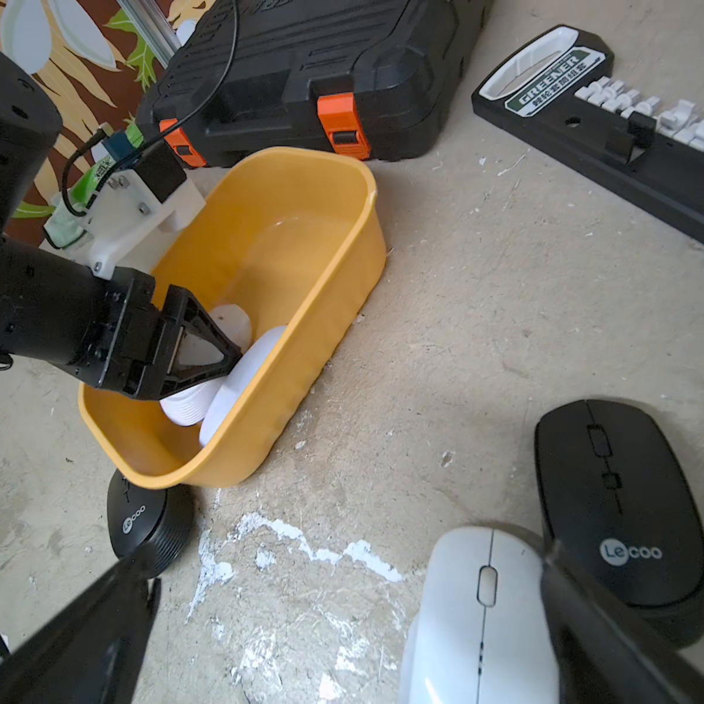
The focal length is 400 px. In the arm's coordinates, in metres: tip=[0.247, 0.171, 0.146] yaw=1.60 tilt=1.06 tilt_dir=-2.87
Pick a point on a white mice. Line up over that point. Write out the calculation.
White mice: at (477, 649)
Going straight down, the gripper lands at: (437, 592)
Gap right in the picture ≈ 0.014 m
Gap up in the picture ≈ -0.020 m
Picture right, in the arm's axes = (cos(yaw), sin(yaw)) = (cos(1.60), sin(1.60)) = (-0.029, 1.000)
Picture up, in the arm's axes = (-sin(yaw), cos(yaw)) = (-1.000, -0.029)
Move = gap right × picture right + gap up × picture up = 0.014 × (-0.029, 1.000) + (-0.020) × (-1.000, -0.029) = (0.020, 0.015) m
Target = tip + move = (0.247, 0.171) + (0.020, 0.015) = (0.267, 0.186) m
Distance to move = √(0.020² + 0.015²) = 0.025 m
Lined up already (within 0.02 m)? 0.025 ≥ 0.02, so no
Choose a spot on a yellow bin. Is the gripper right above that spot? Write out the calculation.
Yellow bin: at (281, 250)
Going straight down, the gripper lands at: (437, 592)
Gap right in the picture ≈ -0.114 m
Gap up in the picture ≈ 0.255 m
Picture right, in the arm's axes = (cos(yaw), sin(yaw)) = (cos(1.60), sin(1.60)) = (-0.029, 1.000)
Picture up, in the arm's axes = (-sin(yaw), cos(yaw)) = (-1.000, -0.029)
Move = gap right × picture right + gap up × picture up = -0.114 × (-0.029, 1.000) + 0.255 × (-1.000, -0.029) = (-0.252, -0.121) m
Target = tip + move = (0.247, 0.171) + (-0.252, -0.121) = (-0.005, 0.050) m
Distance to move = √((-0.252)² + (-0.121)²) = 0.280 m
Lined up (within 0.02 m)? 0.280 ≥ 0.02, so no
